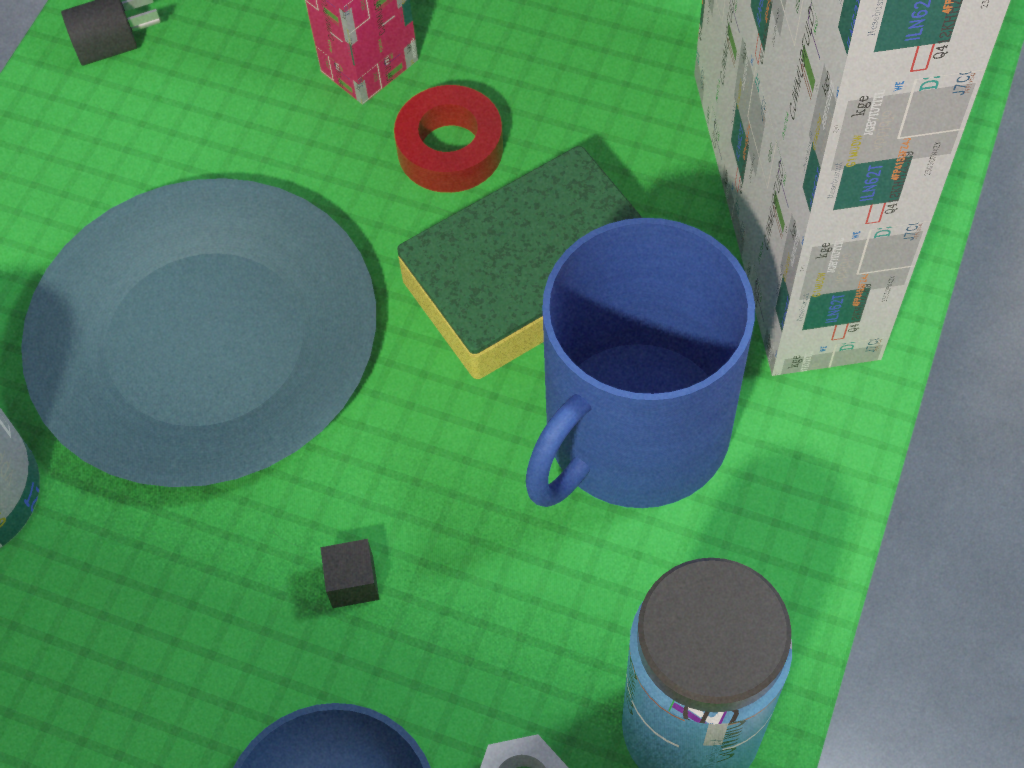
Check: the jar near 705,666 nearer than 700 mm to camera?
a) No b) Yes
b
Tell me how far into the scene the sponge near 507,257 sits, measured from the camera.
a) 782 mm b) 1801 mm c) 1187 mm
a
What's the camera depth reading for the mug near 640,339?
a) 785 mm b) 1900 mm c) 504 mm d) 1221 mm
a
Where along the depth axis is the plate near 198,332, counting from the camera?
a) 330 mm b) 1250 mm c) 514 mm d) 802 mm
d
